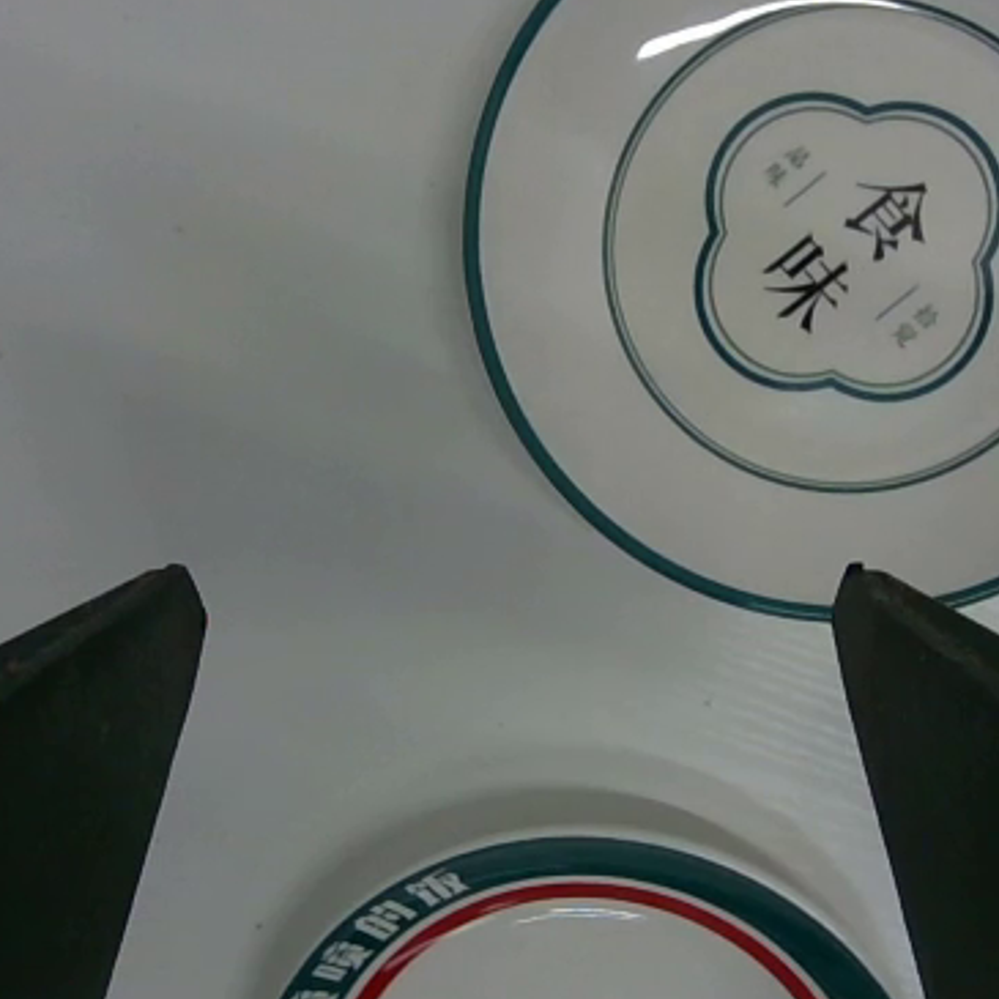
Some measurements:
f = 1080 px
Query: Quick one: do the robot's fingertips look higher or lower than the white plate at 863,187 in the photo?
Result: The robot's fingertips are lower in the photo.
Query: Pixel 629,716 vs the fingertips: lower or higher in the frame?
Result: In the frame, pixel 629,716 appears lower than the fingertips.
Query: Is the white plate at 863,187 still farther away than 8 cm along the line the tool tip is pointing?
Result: Yep
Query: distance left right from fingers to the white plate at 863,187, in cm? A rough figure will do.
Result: It comes to 9 cm to the right.
